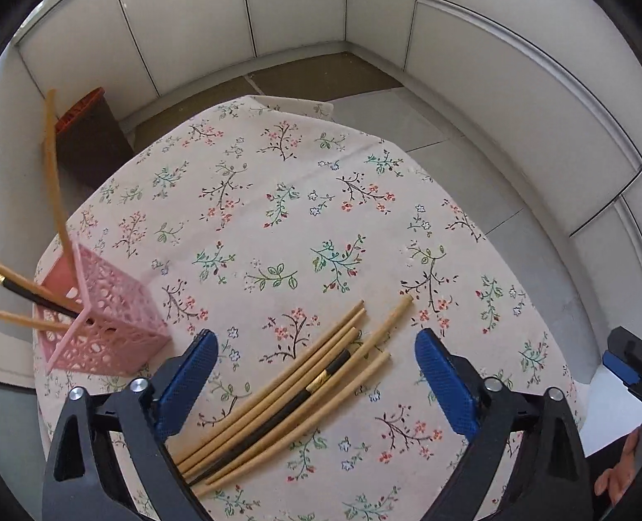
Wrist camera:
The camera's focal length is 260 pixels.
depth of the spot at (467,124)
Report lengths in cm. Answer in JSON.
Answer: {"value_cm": 61.2}
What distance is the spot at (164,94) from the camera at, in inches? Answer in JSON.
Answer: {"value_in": 27.0}
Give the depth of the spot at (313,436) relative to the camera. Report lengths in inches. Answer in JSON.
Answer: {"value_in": 6.2}
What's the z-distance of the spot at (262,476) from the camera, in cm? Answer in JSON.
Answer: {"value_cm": 14.3}
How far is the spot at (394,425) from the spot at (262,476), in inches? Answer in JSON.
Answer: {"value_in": 4.4}
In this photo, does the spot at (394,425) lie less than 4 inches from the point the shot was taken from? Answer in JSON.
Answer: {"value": false}
